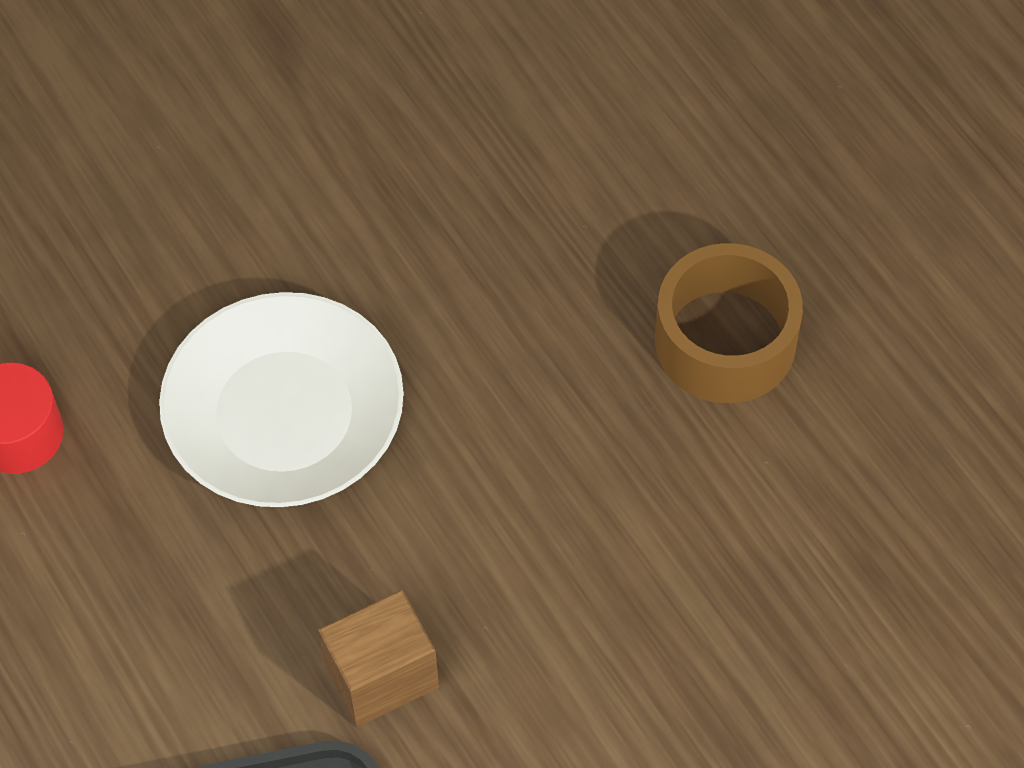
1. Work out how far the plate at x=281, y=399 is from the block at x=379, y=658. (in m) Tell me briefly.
Close to 0.23 meters.
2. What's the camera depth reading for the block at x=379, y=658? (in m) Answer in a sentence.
The depth is 1.49 meters.
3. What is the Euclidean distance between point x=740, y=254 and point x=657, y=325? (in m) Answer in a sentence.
It's about 0.07 meters.
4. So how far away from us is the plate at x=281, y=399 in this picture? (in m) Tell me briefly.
1.64 meters from the camera.
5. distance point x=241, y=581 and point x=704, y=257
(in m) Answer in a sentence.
That's roughly 0.37 meters.
